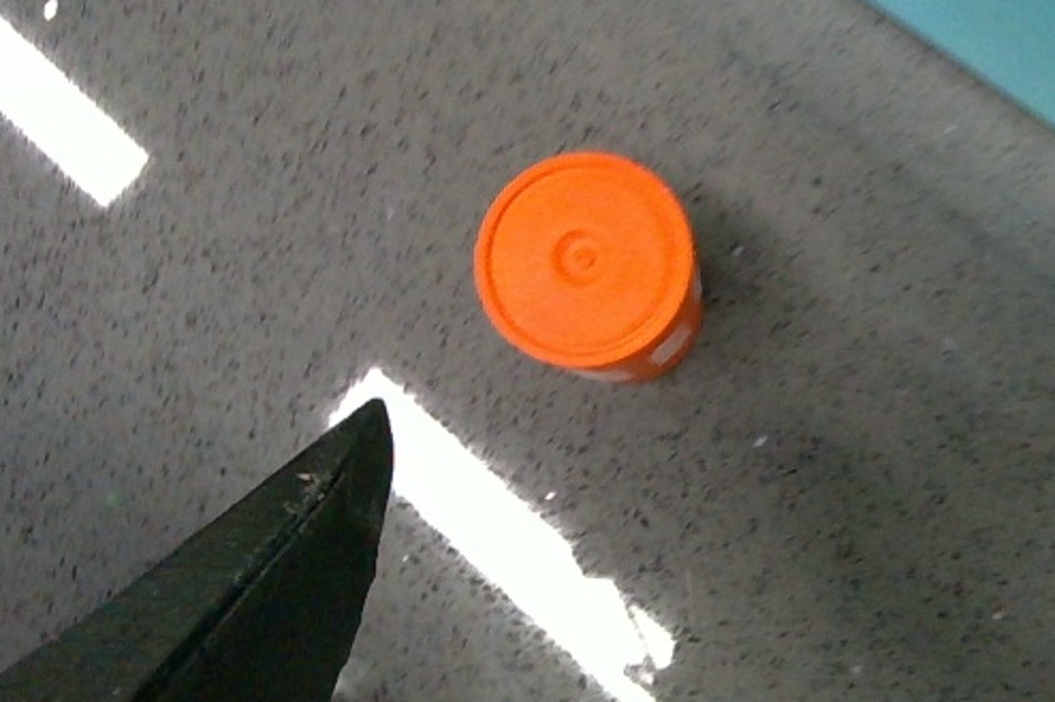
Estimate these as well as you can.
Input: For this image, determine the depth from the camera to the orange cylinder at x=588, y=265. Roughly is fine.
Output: Maybe 18 cm.
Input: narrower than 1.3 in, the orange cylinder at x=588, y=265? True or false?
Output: false
